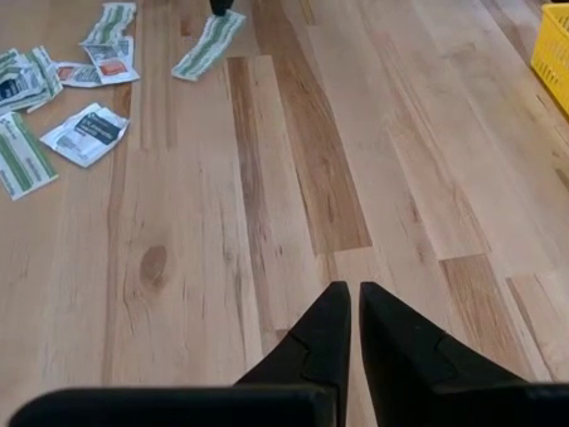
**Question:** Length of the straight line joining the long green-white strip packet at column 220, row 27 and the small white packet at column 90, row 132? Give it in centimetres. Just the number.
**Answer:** 18.2

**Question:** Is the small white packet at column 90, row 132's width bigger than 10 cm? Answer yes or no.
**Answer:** no

